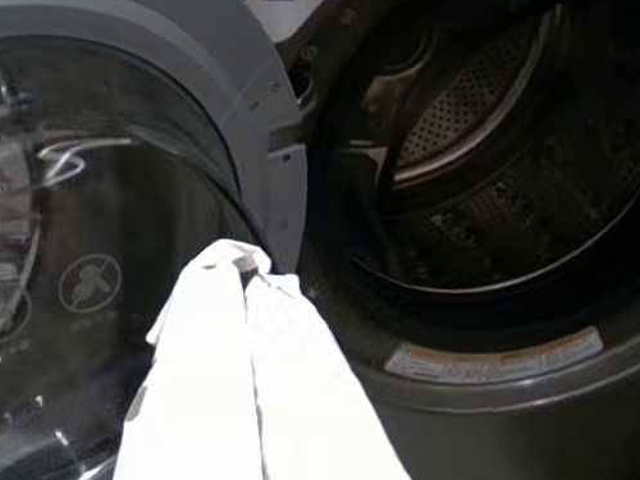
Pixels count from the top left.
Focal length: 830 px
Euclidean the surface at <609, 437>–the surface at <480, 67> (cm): 62
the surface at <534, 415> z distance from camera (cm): 104
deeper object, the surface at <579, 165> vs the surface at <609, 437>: surface at <579, 165>
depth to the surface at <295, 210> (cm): 74
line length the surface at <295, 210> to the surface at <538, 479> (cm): 58
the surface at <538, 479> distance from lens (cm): 111
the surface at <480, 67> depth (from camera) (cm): 142
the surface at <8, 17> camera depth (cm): 47
